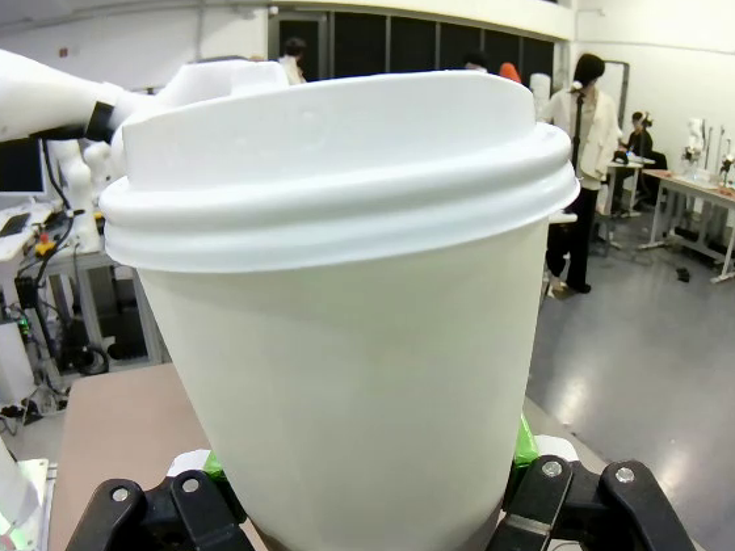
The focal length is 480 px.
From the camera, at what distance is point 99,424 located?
70.1 centimetres

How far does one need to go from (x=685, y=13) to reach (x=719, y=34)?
628 millimetres

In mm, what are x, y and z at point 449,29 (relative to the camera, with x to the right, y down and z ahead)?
(1196, -3584, 6272)

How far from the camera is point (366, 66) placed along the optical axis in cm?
611.6

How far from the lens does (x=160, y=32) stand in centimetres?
517.0

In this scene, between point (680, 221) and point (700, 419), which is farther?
point (680, 221)

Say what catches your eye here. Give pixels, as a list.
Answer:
- tall cup (339, 339)

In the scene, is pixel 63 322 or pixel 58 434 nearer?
pixel 58 434

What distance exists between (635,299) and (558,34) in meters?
5.429

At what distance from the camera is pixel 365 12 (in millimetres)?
5807

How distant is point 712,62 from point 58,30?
8.309m

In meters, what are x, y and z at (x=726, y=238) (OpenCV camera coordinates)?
(3.912, -0.425, 4.167)

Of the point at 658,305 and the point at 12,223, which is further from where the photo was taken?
the point at 658,305

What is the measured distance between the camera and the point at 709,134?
446.9cm

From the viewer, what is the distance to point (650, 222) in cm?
534.8

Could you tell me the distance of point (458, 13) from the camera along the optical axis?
613.3 cm

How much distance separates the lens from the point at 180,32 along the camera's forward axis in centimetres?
527.1

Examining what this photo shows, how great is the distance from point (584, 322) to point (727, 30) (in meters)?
4.721
